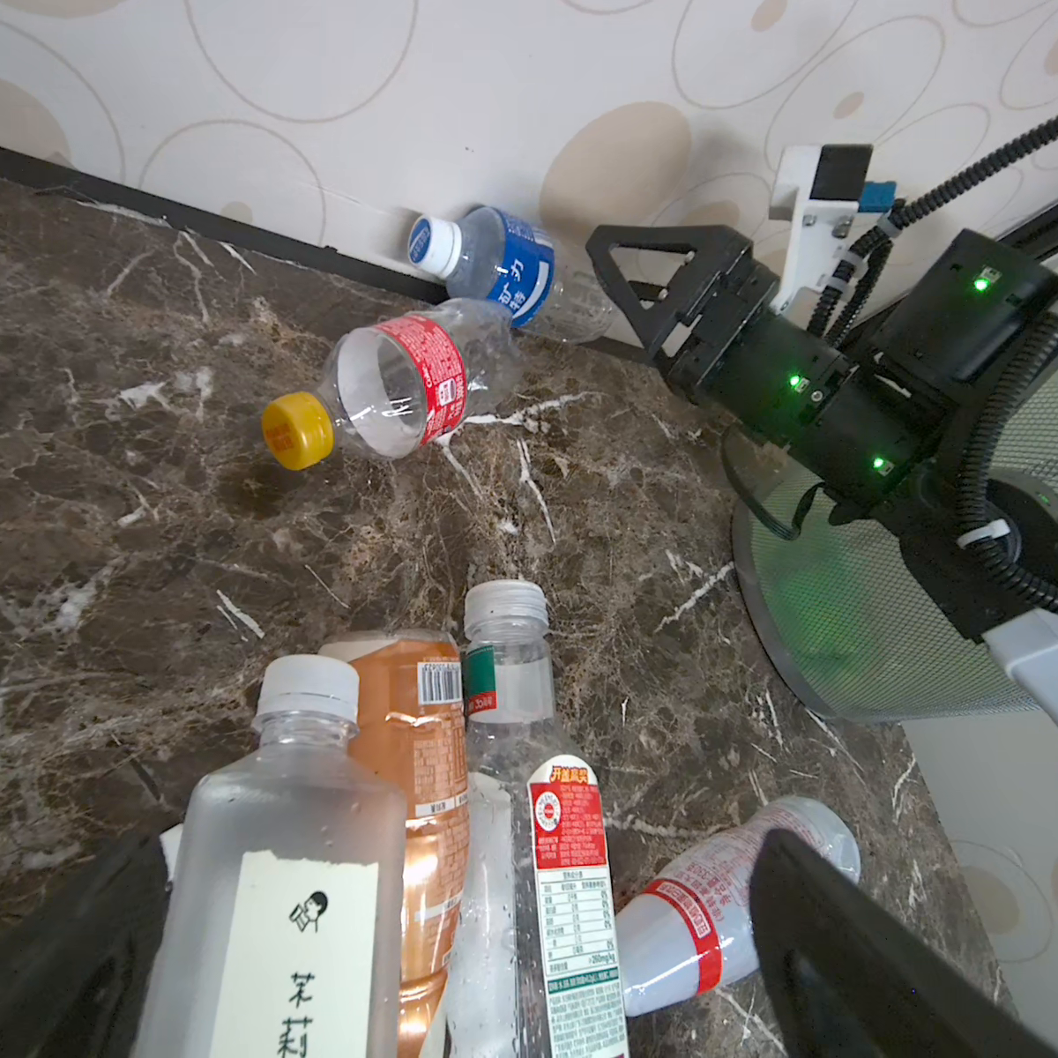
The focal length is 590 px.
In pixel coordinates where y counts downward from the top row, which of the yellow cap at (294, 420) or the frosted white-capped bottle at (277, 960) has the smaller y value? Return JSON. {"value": "the yellow cap"}
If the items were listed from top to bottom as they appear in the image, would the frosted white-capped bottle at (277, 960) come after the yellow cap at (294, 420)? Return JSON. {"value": "yes"}
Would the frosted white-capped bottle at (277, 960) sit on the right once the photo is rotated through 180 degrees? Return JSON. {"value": "yes"}
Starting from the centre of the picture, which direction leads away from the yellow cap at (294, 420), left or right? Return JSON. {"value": "right"}
